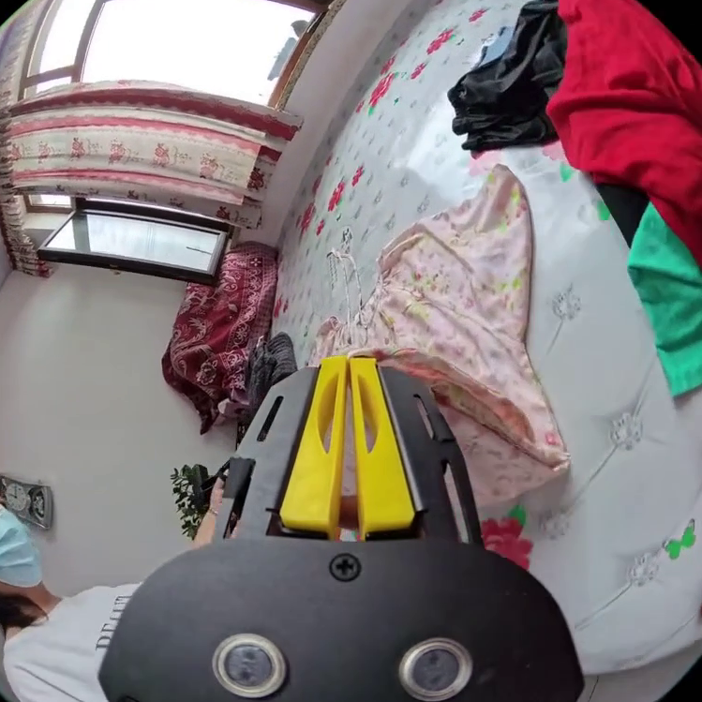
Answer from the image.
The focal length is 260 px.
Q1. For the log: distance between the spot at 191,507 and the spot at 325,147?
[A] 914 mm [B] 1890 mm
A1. [B]

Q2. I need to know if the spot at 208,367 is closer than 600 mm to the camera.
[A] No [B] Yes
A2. [A]

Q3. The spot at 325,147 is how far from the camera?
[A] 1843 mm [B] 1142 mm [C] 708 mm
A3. [B]

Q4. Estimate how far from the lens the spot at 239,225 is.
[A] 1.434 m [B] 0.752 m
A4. [A]

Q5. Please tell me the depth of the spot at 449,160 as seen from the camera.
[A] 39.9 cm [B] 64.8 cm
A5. [A]

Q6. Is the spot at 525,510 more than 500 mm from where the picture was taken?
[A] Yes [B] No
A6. [B]

